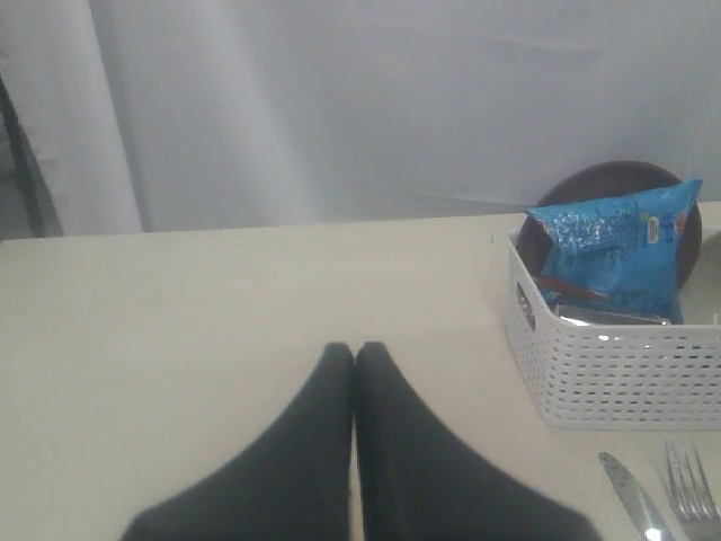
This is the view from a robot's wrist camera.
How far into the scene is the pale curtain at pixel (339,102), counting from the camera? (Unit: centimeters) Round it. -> 79 cm
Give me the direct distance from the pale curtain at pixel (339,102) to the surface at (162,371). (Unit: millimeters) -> 480 mm
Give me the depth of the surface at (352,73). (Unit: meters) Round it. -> 0.77 m
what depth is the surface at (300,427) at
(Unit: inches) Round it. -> 3 in
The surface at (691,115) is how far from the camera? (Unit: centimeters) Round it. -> 84 cm
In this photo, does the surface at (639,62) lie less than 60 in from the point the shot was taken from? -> yes
